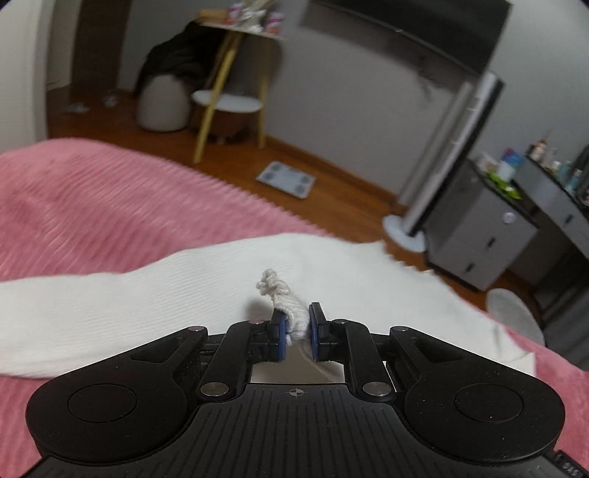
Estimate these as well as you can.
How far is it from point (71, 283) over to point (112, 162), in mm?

approximately 213 mm

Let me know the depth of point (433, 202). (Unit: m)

approximately 1.239 m

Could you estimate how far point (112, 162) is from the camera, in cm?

approximately 31.5 cm

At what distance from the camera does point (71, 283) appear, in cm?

approximately 17.7 cm

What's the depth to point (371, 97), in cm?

approximately 131.2 cm

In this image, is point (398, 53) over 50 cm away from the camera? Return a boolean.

true

